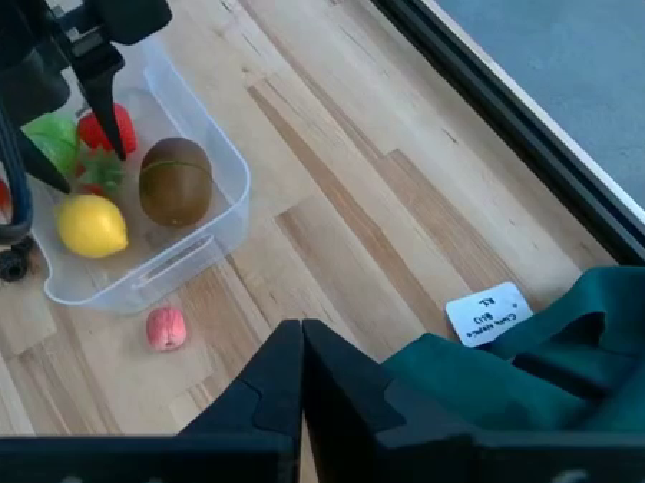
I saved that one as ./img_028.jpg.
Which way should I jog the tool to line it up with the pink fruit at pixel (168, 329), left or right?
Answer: left
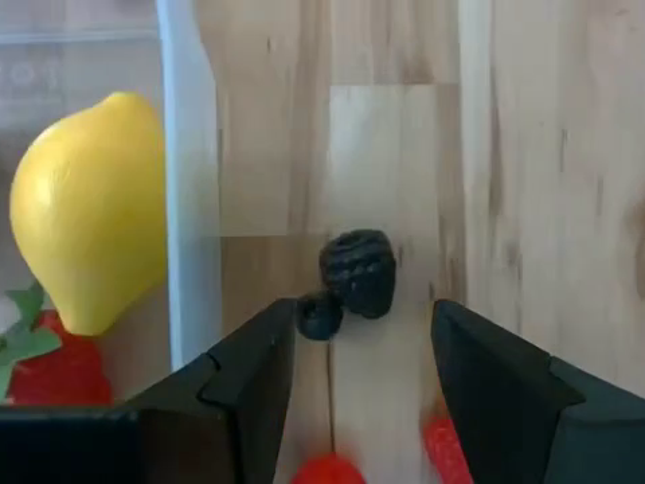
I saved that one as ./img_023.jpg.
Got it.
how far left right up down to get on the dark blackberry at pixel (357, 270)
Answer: left 0.3 cm, then up 0.8 cm
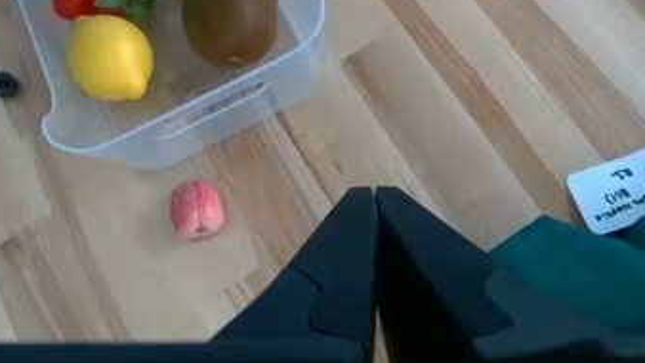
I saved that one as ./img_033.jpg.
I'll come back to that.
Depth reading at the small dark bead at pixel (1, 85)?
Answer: approximately 37.7 cm
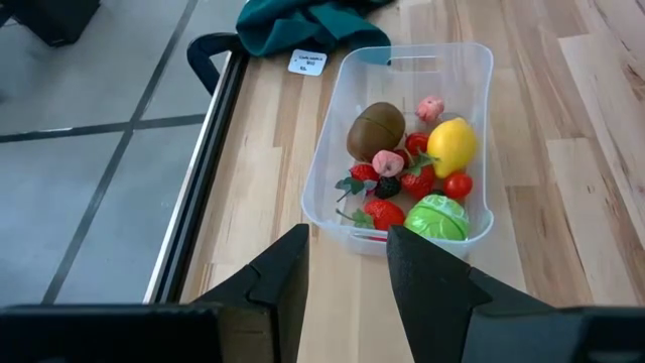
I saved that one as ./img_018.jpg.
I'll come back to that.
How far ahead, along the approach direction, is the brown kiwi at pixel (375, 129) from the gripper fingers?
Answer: approximately 21.6 cm
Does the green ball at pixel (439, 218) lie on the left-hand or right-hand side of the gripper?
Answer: right
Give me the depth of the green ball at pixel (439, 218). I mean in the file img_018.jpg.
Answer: approximately 24.3 cm
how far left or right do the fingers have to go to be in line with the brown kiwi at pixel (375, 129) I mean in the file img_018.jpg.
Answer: right 3.7 cm
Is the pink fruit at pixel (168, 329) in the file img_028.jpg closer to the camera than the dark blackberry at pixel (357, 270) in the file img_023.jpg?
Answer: no
